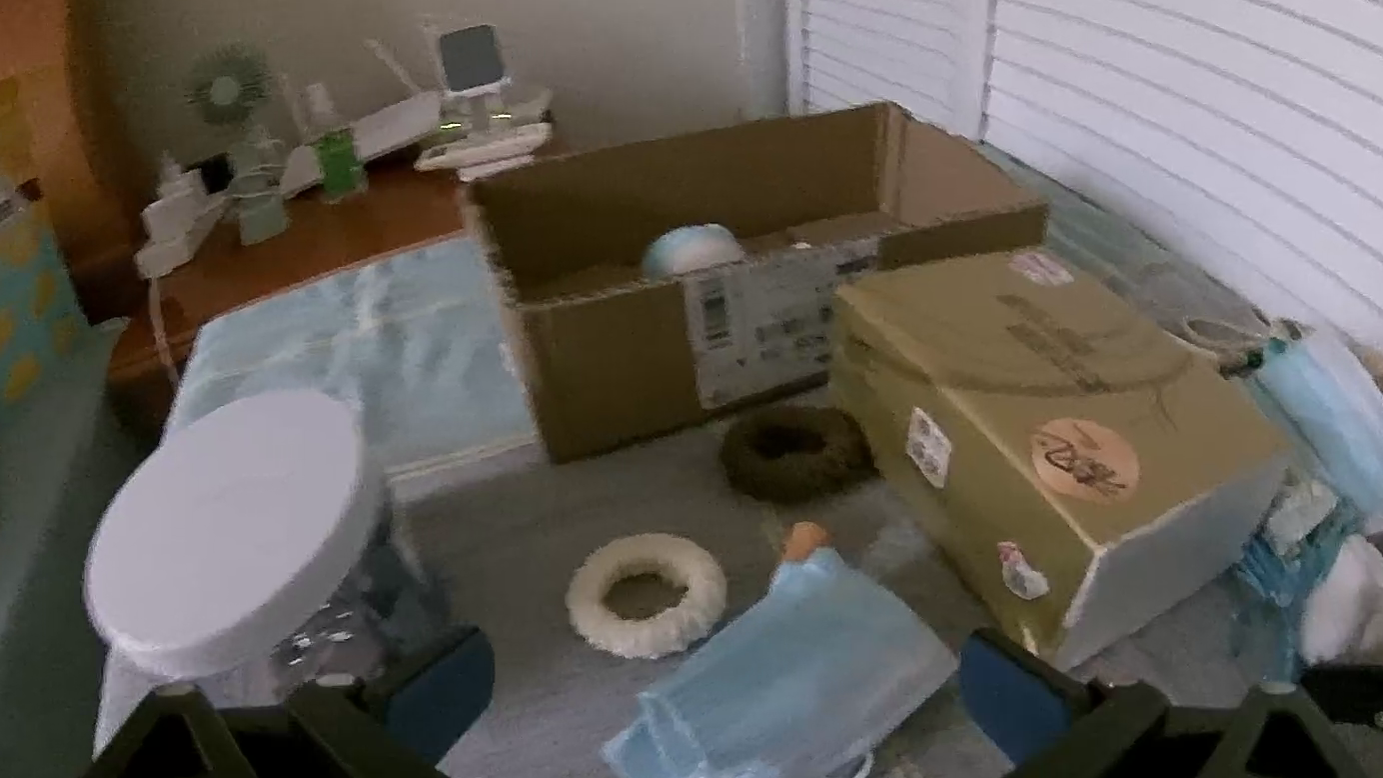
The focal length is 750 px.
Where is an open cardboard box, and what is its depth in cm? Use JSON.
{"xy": [637, 328], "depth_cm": 23.8}
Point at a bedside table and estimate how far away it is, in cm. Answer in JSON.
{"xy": [267, 258], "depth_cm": 57.2}
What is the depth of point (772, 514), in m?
0.244
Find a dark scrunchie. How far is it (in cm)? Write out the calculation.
Location: (796, 453)
Endpoints: (726, 479), (860, 429)
Size in the image = √((860 - 726)² + (479 - 429)²) = 143 px
True size ≈ 4.9 cm
Depth = focal length · true size / size in the image = 750 · 4.9 / 143 = 25.7 cm
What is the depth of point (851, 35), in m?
0.736
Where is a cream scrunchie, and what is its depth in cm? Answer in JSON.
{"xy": [649, 593], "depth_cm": 22.3}
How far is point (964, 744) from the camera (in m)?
0.180
